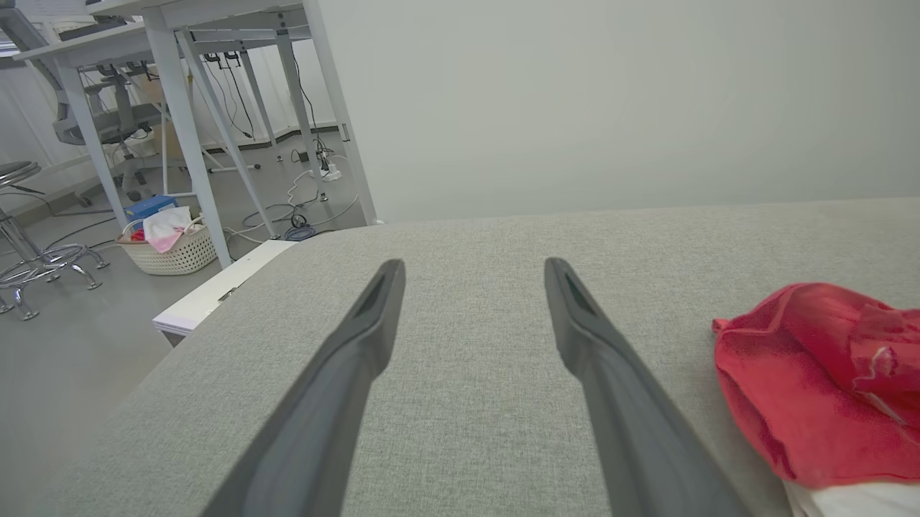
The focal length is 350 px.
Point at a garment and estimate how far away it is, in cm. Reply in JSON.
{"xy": [819, 352], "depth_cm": 18.1}
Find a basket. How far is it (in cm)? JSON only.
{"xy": [192, 253], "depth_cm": 122.2}
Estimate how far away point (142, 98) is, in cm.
211.1
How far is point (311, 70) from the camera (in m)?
2.439
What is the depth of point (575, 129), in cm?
62.3
